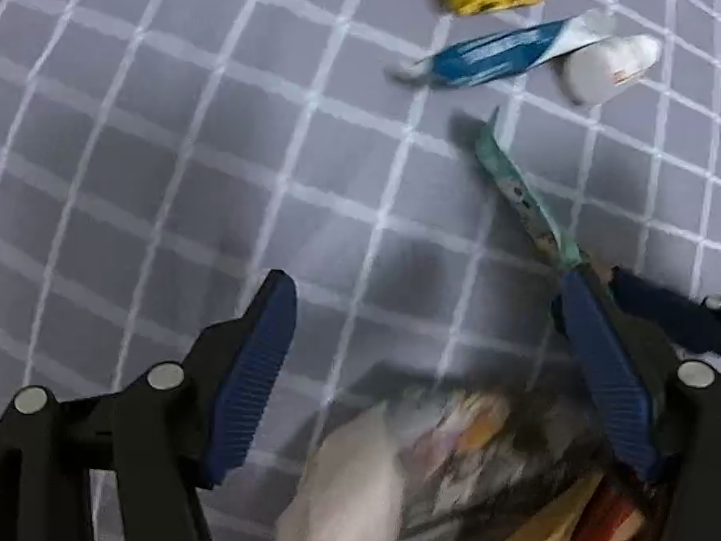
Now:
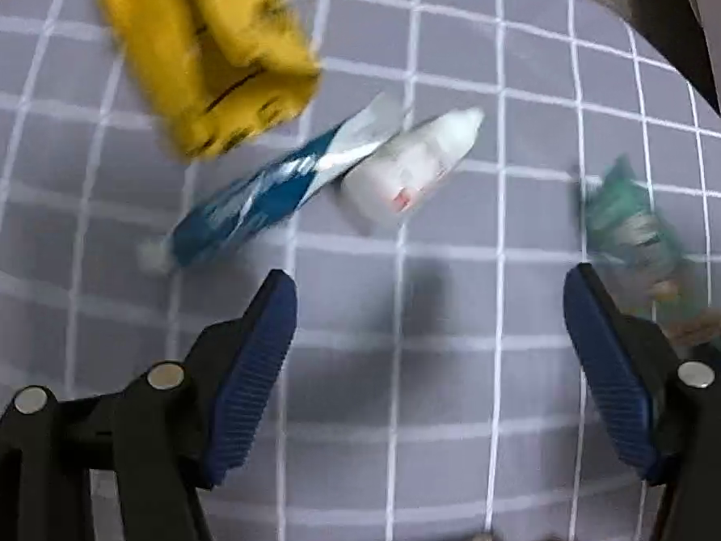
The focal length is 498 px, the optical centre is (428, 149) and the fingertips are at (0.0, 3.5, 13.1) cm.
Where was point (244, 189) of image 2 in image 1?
[493, 43]
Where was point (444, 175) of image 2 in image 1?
[639, 74]
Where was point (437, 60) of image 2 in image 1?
out of view
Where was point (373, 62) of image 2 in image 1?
out of view
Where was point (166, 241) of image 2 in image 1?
[425, 63]
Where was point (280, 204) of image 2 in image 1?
[521, 60]
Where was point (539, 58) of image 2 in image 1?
[695, 22]
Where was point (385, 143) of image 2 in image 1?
[604, 38]
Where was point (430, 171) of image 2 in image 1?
[634, 66]
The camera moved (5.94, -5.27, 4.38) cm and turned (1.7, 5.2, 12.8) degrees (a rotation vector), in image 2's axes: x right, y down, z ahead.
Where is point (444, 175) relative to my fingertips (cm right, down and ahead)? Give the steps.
In image 1: (639, 74)
Lens distortion: too large to triangulate
Depth by eye ≈ 16.7 cm
Right of the camera = (x - centre x) · depth / focal length = (444 - 428) · 16.7 / 498 = 0.5 cm
Down from the camera = (y - centre y) · depth / focal length = (175 - 149) · 16.7 / 498 = 0.9 cm
From the fingertips = (right, down, depth) - fingertips = (0.5, 0.9, 16.7) - (0.0, 3.5, 13.1) = (0.5, -2.6, 3.6) cm
Between the fingers? no
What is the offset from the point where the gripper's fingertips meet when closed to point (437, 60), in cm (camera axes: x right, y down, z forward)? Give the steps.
In image 1: out of view, so can't triangulate
Depth by eye ≈ 19.9 cm
Right of the camera = (x - centre x) · depth / focal length = (437 - 428) · 19.9 / 498 = 0.4 cm
Down from the camera = (y - centre y) · depth / focal length = (60 - 149) · 19.9 / 498 = -3.6 cm
From the fingertips = (right, down, depth) - fingertips = (0.4, -3.6, 19.9) - (0.0, 3.5, 13.1) = (0.4, -7.1, 6.8) cm
Between the fingers? no
